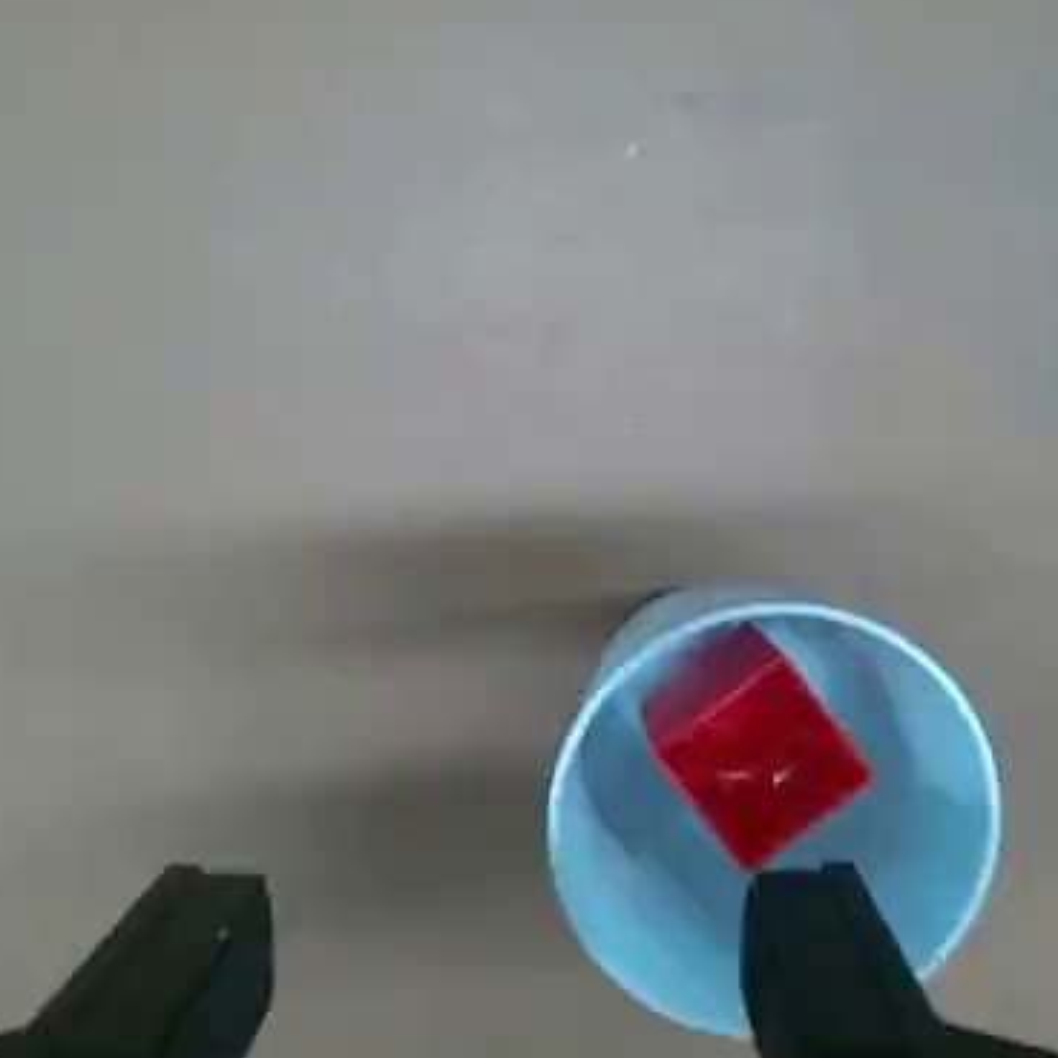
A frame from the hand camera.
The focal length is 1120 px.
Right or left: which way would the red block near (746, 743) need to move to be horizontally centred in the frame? Left
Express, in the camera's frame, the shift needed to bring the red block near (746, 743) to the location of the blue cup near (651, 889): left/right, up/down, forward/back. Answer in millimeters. Left by 17 millimeters, down by 31 millimeters, forward by 11 millimeters
